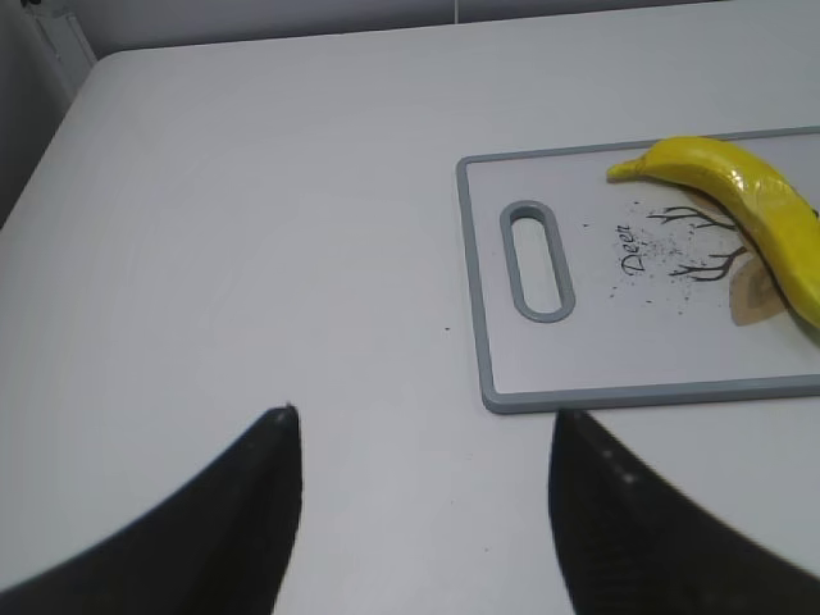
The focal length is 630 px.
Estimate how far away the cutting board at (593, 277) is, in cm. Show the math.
Actual span ~ 19.3 cm
Endpoints: (469, 286), (763, 265)
Apparent span = sqrt((763 - 469)**2 + (286 - 265)**2) = 295 px
Distance = focal length * actual span / apparent span = 630 * 19.3 / 295 = 41.2 cm
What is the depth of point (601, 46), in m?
0.605
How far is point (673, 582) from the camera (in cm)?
6.8
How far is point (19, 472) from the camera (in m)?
0.374
